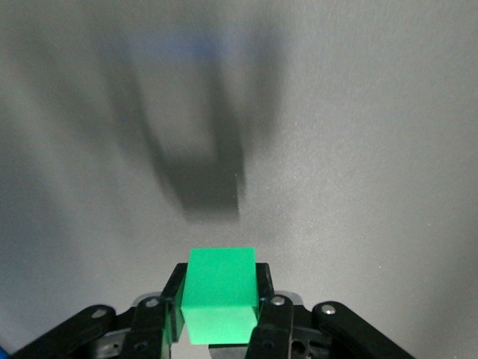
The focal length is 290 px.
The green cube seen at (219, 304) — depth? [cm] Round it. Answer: Around 13 cm.
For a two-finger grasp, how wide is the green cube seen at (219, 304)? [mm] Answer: Around 33 mm.
